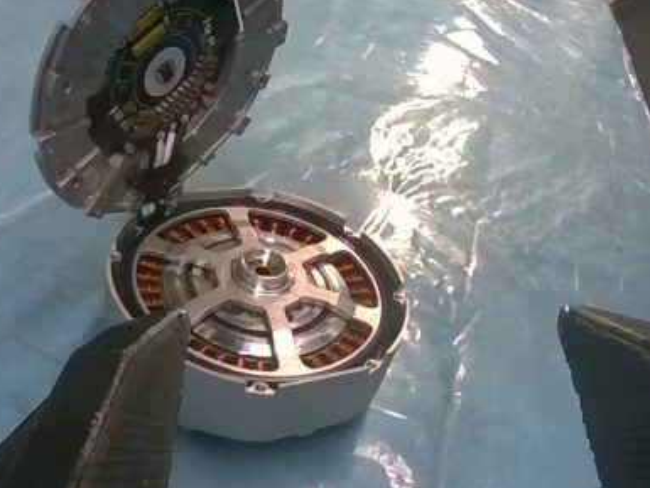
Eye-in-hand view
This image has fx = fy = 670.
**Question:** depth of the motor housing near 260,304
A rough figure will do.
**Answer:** 194 millimeters

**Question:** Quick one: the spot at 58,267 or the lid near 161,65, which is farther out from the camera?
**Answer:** the spot at 58,267

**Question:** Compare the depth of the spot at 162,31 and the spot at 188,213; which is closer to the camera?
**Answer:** the spot at 162,31

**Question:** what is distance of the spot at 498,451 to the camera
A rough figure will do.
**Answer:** 209 millimeters

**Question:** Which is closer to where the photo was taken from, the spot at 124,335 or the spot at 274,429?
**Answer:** the spot at 124,335

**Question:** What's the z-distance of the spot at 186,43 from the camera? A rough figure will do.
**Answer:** 183 millimeters

